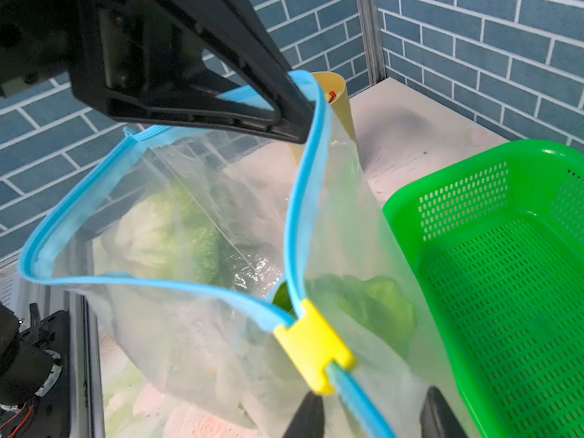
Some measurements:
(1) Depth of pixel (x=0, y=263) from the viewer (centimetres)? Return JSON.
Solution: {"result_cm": 73}
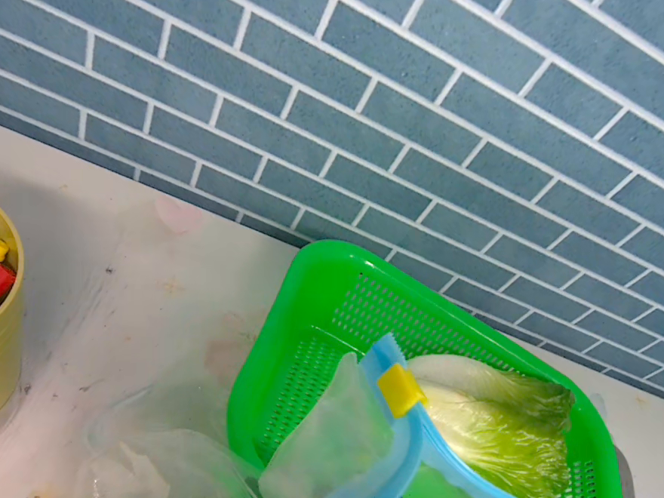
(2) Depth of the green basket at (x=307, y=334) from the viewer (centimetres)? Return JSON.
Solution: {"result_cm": 54}
